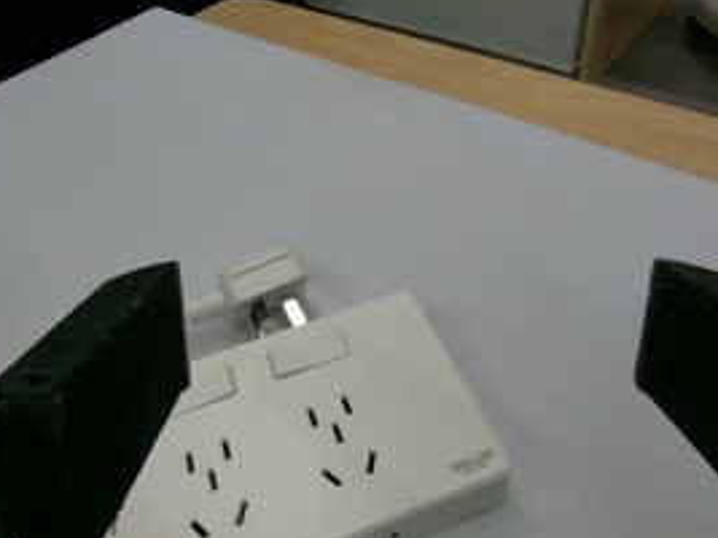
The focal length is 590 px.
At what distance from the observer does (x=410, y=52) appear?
0.474 m

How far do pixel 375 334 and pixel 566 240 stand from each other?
0.119 m

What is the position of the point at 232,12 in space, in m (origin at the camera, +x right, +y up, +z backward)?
(-0.122, 0.250, -0.559)

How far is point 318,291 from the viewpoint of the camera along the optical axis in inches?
10.91

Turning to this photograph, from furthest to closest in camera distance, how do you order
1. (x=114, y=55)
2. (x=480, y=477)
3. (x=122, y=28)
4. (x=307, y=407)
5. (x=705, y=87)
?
(x=705, y=87), (x=122, y=28), (x=114, y=55), (x=307, y=407), (x=480, y=477)

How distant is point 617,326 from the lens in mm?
249

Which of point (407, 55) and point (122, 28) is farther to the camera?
point (122, 28)

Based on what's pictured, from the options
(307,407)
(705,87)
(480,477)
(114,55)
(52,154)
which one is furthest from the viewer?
(705,87)

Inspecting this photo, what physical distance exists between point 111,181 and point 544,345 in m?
0.265

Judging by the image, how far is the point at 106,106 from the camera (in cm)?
41.6

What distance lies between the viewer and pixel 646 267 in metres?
0.270

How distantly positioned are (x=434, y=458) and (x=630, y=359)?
0.332 ft

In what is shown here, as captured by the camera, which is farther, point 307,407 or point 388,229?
point 388,229

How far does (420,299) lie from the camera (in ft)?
0.880

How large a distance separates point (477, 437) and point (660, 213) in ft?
0.564

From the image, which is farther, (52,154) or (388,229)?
(52,154)

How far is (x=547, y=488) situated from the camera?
205mm

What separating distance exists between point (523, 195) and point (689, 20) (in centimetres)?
174.8

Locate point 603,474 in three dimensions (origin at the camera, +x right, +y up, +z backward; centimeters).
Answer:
(8.7, -7.3, -20.7)

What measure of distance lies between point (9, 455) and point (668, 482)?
0.208 metres

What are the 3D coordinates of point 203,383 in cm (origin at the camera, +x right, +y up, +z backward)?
(-5.8, -4.2, -21.8)

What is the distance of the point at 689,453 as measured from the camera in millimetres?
210

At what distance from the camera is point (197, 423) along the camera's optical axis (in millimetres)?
207
